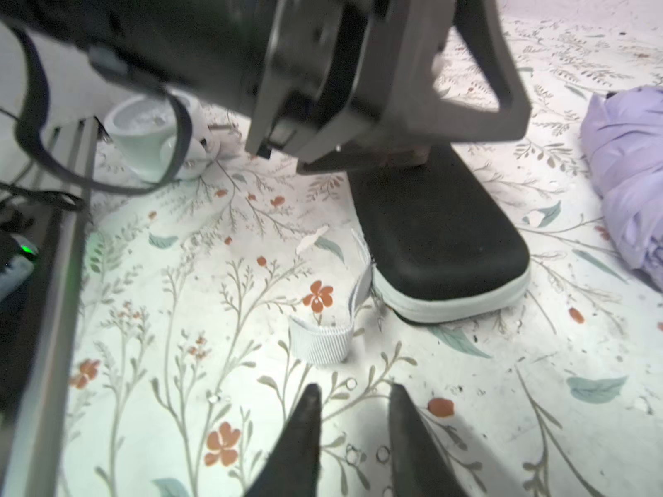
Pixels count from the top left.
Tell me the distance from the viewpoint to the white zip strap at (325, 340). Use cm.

13.2 cm

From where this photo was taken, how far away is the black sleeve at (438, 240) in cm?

13.3 cm

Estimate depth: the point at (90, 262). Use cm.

22.1 cm

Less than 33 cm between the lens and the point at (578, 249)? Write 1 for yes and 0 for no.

1

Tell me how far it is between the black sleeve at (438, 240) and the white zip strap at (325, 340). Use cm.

7.1 cm

